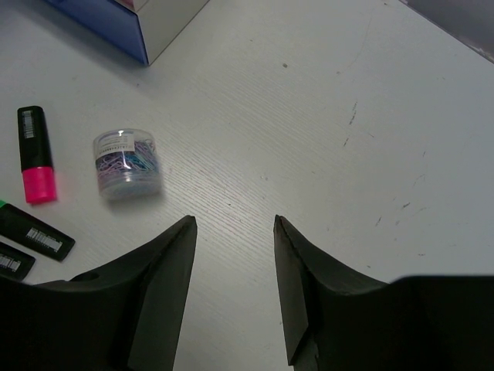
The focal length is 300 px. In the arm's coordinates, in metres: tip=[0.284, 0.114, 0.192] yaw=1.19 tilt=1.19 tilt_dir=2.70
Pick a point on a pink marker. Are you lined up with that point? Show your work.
Pink marker: pixel (36, 164)
Going straight down, the gripper lands at: (215, 255)
Gap right in the picture ~ -0.183 m
Gap up in the picture ~ 0.082 m
Picture right, in the arm's axes = (cos(yaw), sin(yaw)) = (cos(1.19), sin(1.19)) = (0.372, 0.928)
Picture up, in the arm's axes = (-sin(yaw), cos(yaw)) = (-0.928, 0.372)
Move = gap right * picture right + gap up * picture up = -0.183 * (0.372, 0.928) + 0.082 * (-0.928, 0.372) = (-0.144, -0.139) m
Goal = tip + move = (0.284, 0.114) + (-0.144, -0.139) = (0.140, -0.025) m
Distance to move = sqrt((-0.144)**2 + (-0.139)**2) = 0.200 m
Lined up (within 0.02 m)? 0.200 >= 0.02, so no
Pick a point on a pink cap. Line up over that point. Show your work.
Pink cap: pixel (38, 179)
Going straight down, the gripper lands at: (215, 255)
Gap right in the picture ~ -0.178 m
Gap up in the picture ~ 0.067 m
Picture right, in the arm's axes = (cos(yaw), sin(yaw)) = (cos(1.19), sin(1.19)) = (0.372, 0.928)
Picture up, in the arm's axes = (-sin(yaw), cos(yaw)) = (-0.928, 0.372)
Move = gap right * picture right + gap up * picture up = -0.178 * (0.372, 0.928) + 0.067 * (-0.928, 0.372) = (-0.128, -0.140) m
Goal = tip + move = (0.284, 0.114) + (-0.128, -0.140) = (0.156, -0.026) m
Distance to move = sqrt((-0.128)**2 + (-0.140)**2) = 0.190 m
Lined up already (within 0.02 m)? 0.190 >= 0.02, so no
